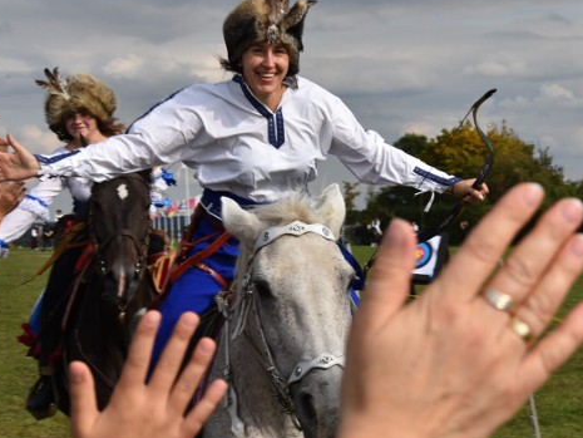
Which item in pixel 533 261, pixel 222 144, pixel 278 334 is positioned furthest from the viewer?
pixel 222 144

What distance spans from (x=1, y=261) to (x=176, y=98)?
4563cm

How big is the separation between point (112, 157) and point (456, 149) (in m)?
67.6

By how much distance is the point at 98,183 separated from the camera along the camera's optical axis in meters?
6.64

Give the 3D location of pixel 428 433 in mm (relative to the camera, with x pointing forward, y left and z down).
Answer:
(1077, -141, 221)

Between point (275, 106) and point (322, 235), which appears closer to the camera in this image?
point (322, 235)

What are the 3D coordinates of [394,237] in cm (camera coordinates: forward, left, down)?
(102, -10, 2)

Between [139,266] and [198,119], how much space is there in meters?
1.69

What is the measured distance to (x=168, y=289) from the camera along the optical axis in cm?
494

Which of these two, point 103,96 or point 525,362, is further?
point 103,96

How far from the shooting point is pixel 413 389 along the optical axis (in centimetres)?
106

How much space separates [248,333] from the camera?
414 cm

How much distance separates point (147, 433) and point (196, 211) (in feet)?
12.9

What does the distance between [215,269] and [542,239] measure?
382cm

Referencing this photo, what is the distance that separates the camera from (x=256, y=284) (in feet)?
13.0

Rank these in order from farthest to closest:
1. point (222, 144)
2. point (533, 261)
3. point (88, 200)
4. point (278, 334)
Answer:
1. point (88, 200)
2. point (222, 144)
3. point (278, 334)
4. point (533, 261)

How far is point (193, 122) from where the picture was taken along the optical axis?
4.92 m

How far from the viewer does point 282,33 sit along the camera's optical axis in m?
4.91

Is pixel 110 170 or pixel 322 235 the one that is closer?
pixel 322 235

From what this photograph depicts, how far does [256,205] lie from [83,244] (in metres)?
2.65

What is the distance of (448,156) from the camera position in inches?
2925

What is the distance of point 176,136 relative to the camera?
493cm

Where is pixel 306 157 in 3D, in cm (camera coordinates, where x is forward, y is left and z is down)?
(492, -7, -29)
